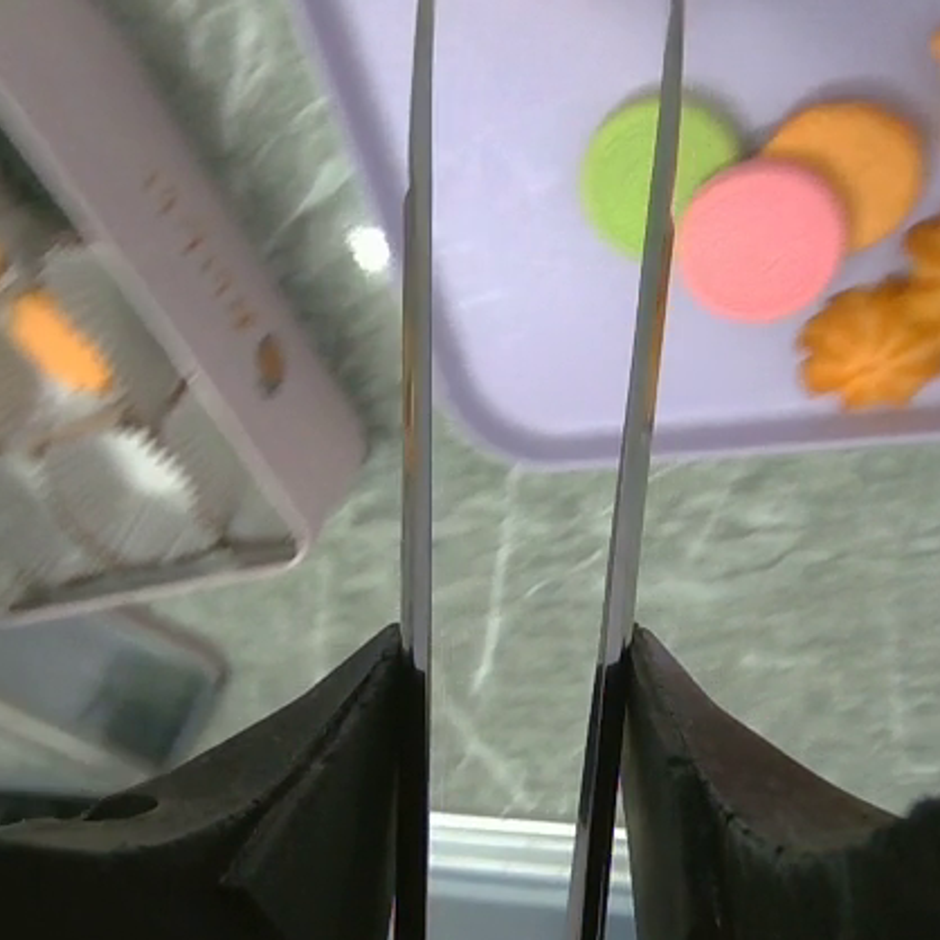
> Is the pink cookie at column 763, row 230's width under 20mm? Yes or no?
no
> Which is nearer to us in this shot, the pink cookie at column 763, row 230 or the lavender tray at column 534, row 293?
the pink cookie
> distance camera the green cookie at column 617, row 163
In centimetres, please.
23.8cm
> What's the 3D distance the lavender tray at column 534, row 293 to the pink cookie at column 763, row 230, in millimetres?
76mm
